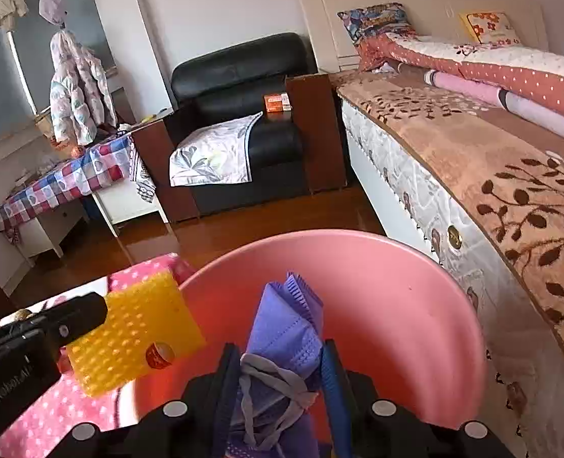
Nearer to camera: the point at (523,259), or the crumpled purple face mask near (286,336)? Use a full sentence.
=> Out of the point at (523,259) and the crumpled purple face mask near (286,336), closest to the camera is the crumpled purple face mask near (286,336).
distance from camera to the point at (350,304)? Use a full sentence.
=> The point at (350,304) has a depth from the camera of 27.2 centimeters.
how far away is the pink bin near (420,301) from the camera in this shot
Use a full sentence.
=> The pink bin near (420,301) is at a depth of 21.7 centimeters.
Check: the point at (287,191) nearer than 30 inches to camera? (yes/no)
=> No
